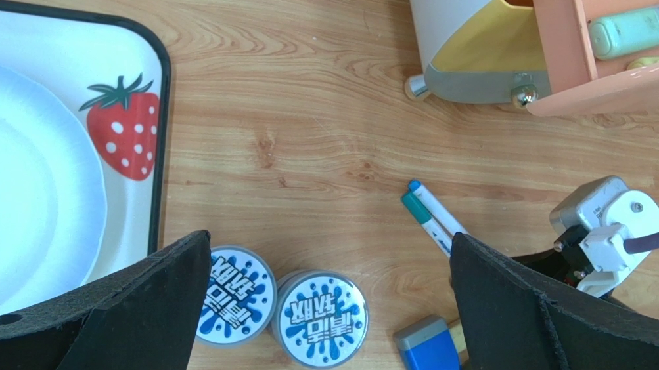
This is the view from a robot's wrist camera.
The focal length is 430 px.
Question: How far from the camera would you say the spot at (633, 334) is (inches)?
Answer: 2.6 inches

Question: How far from the camera would you say the spot at (640, 241) is (inches)?
Answer: 8.3 inches

Question: How far from the camera would you say the spot at (242, 219) is (inches)?
Answer: 13.7 inches

Question: How far from the camera would you say the spot at (181, 367) is (inches)?
Answer: 4.7 inches

Question: How far from the camera would you say the spot at (292, 77) is (inches)?
Answer: 15.1 inches

